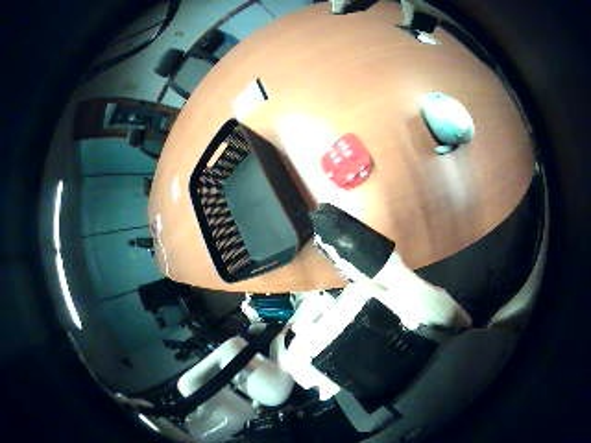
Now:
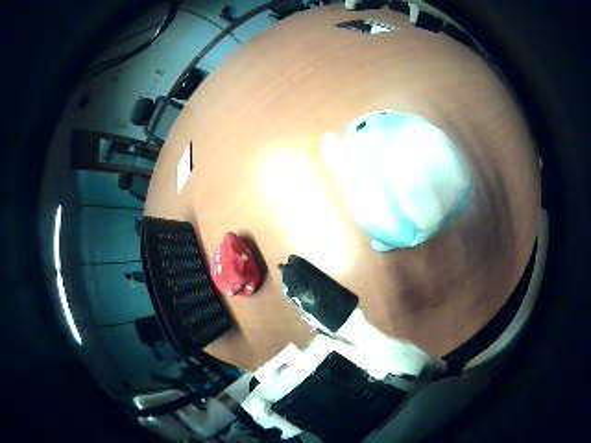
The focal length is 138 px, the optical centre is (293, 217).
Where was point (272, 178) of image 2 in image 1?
[375, 109]
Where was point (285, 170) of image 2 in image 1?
[385, 107]
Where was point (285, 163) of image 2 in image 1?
[384, 103]
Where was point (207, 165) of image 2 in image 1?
[297, 95]
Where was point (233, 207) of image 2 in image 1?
[339, 124]
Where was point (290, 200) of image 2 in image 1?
[390, 123]
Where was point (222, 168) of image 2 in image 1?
[321, 98]
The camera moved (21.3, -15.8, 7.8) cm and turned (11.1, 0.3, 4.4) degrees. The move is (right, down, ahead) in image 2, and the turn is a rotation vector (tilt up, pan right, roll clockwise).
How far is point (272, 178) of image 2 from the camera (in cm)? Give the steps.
In image 1: (375, 109)
Lens distortion: too large to triangulate
Estimated depth ≈ 21.7 cm
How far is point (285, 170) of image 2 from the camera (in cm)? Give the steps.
In image 1: (385, 107)
Lens distortion: too large to triangulate
Estimated depth ≈ 20.6 cm
